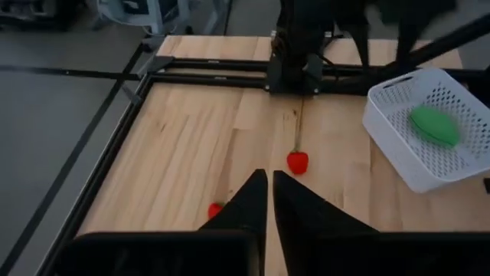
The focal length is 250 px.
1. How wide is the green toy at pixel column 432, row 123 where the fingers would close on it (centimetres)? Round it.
Edge to edge, the green toy at pixel column 432, row 123 spans 6 cm.
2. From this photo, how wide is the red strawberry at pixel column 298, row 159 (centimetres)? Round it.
Width-wise, the red strawberry at pixel column 298, row 159 comes in at 4 cm.
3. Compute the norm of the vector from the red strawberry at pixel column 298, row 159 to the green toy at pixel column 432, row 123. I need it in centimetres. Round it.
The segment joining the red strawberry at pixel column 298, row 159 and the green toy at pixel column 432, row 123 has a length of 25 cm.
